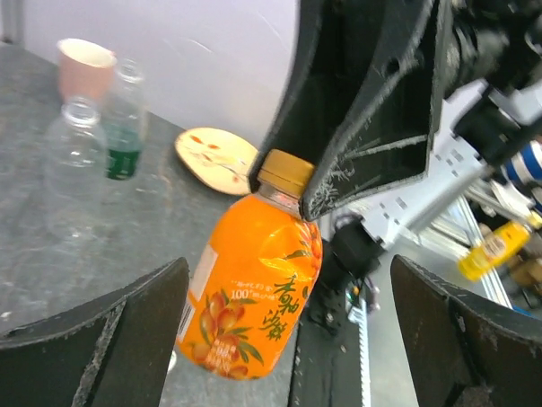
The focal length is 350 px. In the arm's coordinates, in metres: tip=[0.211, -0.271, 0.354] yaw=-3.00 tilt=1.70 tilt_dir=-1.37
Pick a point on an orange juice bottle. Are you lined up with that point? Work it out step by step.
Orange juice bottle: at (249, 296)
Going straight down, the gripper lands at: (261, 300)
Offset right in the picture ≈ -0.006 m
Offset up in the picture ≈ 0.002 m
Picture right, in the arm's axes = (cos(yaw), sin(yaw)) = (cos(-3.00), sin(-3.00)) = (-0.990, -0.141)
Picture up, in the arm's axes = (-sin(yaw), cos(yaw)) = (0.141, -0.990)
Move = offset right × picture right + offset up × picture up = -0.006 × (-0.990, -0.141) + 0.002 × (0.141, -0.990) = (0.006, -0.001) m
Goal = tip + move = (0.211, -0.271) + (0.006, -0.001) = (0.217, -0.272) m
Length of the move = √(0.006² + (-0.001)²) = 0.006 m
Lined up (within 0.02 m)? 0.006 < 0.02, so yes
